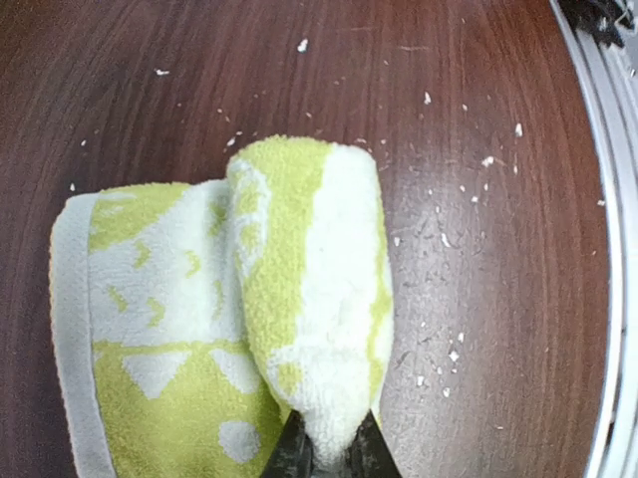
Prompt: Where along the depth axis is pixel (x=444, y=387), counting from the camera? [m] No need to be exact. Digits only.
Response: 0.12

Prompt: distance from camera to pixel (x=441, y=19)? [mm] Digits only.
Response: 156

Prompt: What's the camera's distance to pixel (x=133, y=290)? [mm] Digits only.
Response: 97

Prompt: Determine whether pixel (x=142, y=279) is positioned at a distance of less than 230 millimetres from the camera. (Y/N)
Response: Y.

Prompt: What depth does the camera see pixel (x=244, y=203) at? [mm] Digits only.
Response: 86

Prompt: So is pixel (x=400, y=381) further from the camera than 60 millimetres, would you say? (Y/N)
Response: Y.

